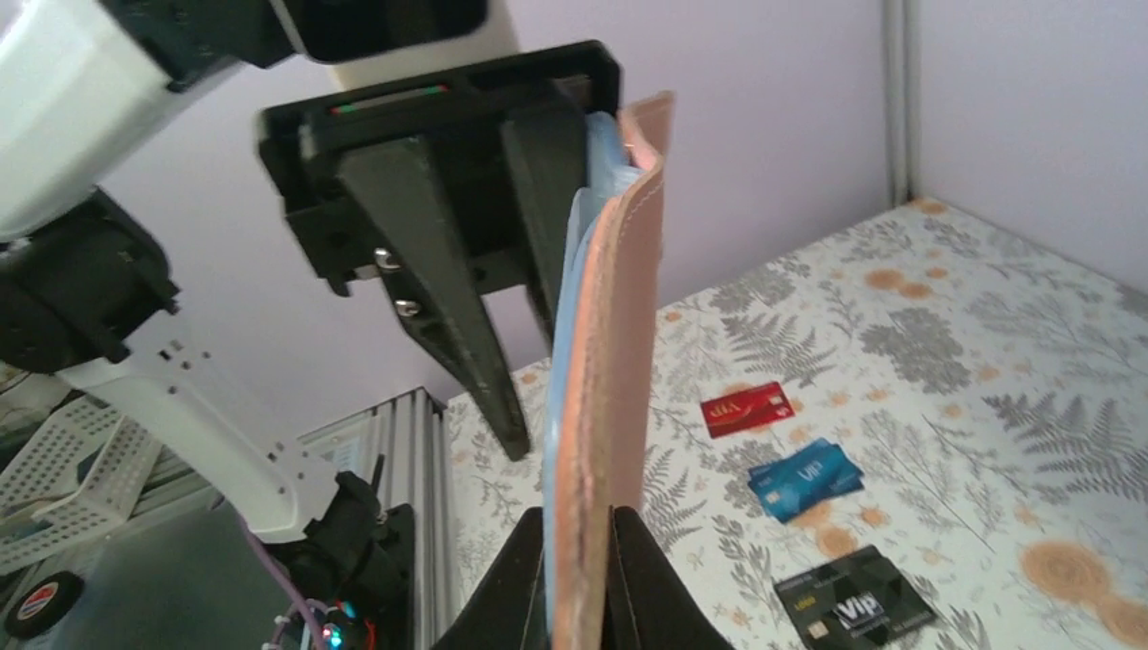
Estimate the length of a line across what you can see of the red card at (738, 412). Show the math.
True size ≈ 8.6 cm
Edge pixels: (705, 422), (787, 398)
Size in pixels = √((787 − 705)² + (422 − 398)²) = 85 px
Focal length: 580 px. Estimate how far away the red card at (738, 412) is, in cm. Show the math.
Distance = focal length × true size ÷ size in pixels = 580 × 8.6 ÷ 85 = 58.7 cm
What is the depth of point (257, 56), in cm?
20.4
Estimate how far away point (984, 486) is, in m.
0.455
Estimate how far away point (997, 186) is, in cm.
66.4
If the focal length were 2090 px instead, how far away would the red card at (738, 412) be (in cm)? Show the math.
Distance = focal length × true size ÷ size in pixels = 2090 × 8.6 ÷ 85 = 211.5 cm
